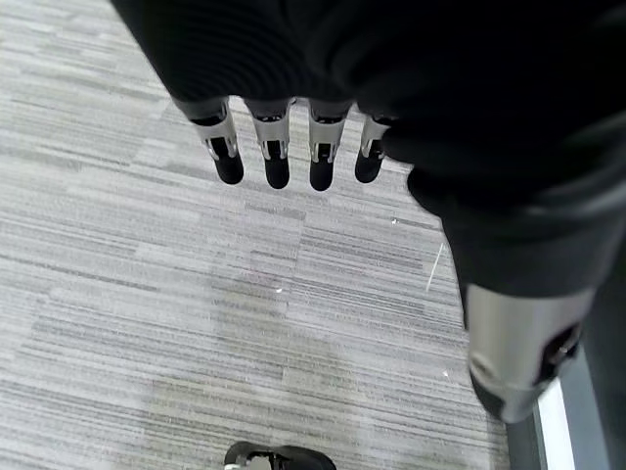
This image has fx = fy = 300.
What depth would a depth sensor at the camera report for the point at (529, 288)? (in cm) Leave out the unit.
4.7
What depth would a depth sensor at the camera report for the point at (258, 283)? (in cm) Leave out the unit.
64.5
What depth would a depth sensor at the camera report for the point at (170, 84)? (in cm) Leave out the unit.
8.7
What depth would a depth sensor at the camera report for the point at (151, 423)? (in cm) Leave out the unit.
49.9
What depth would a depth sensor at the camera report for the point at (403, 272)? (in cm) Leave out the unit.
71.8
